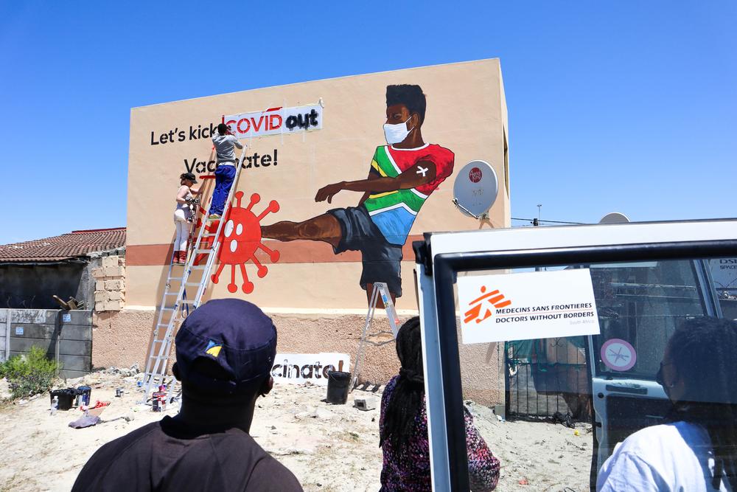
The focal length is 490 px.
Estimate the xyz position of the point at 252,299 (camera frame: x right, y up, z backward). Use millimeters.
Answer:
(-2098, -972, -8773)

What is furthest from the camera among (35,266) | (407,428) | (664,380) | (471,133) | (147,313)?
(35,266)

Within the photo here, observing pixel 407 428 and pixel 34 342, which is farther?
pixel 34 342

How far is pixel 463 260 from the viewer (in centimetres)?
146

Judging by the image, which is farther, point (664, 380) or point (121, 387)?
point (121, 387)

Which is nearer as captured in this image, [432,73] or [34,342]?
[432,73]

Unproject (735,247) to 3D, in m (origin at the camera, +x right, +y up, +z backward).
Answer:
(1.08, 0.00, -1.43)

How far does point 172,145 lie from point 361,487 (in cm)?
760

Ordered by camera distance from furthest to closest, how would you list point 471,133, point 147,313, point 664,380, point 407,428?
point 147,313 > point 471,133 > point 407,428 > point 664,380

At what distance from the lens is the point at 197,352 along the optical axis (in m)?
1.32

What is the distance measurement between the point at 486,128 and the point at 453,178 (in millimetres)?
909

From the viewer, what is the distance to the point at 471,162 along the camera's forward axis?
6.95m

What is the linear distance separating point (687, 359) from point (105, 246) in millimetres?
14547

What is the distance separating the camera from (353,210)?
8.20 m

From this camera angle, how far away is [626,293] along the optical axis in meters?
1.48

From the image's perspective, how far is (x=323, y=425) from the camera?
6.32 metres

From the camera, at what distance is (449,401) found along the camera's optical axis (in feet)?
4.56

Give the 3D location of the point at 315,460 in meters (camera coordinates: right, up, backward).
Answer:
(-0.57, -2.31, -5.22)

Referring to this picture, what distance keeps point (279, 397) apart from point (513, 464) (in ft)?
21.4

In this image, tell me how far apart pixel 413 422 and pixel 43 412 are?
779 cm

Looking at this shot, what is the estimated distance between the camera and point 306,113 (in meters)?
8.74

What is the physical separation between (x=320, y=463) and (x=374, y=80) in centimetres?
604

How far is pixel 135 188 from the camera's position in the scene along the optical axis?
9.77m
